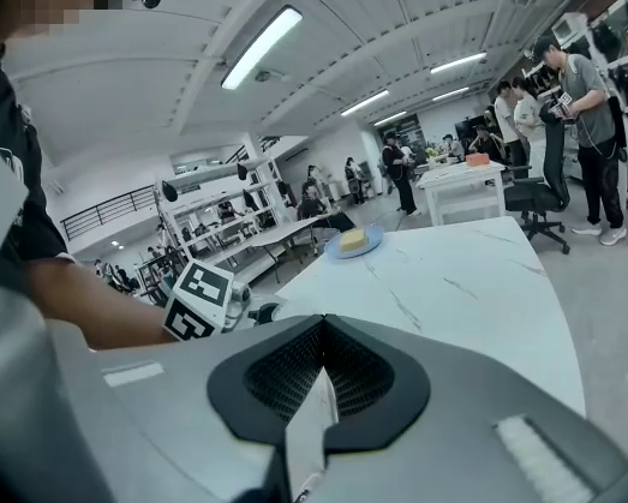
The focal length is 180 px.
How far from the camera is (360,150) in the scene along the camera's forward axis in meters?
4.51

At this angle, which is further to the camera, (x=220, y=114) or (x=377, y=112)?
(x=377, y=112)

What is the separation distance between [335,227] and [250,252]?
2.10 metres

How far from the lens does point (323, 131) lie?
462.3 centimetres

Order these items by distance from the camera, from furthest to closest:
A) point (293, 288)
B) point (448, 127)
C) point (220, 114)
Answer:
point (448, 127) > point (220, 114) > point (293, 288)

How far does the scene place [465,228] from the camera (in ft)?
1.53

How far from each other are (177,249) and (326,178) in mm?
4178

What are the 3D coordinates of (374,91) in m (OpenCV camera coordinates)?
(1.519, -4.110, 3.470)

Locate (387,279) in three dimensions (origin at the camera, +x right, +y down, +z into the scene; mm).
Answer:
(187, 74, 446)

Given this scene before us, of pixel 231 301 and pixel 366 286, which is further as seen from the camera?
pixel 366 286

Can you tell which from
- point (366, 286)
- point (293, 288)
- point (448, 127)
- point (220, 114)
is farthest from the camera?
point (448, 127)

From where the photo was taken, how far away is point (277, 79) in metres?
2.14

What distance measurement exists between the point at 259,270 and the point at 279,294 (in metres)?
2.34

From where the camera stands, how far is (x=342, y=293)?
0.47 metres

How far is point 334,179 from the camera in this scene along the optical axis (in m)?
4.98

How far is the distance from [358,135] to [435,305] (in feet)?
17.63

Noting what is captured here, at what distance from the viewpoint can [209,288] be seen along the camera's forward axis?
0.20m

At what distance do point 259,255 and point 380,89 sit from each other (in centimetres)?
501.9

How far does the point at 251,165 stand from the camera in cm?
311.5

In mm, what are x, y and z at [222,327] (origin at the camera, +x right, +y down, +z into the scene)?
(-95, 81, 178)

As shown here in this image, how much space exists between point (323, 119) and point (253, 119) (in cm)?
216.0

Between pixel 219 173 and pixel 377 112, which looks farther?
pixel 377 112

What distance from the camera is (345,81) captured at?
2694mm
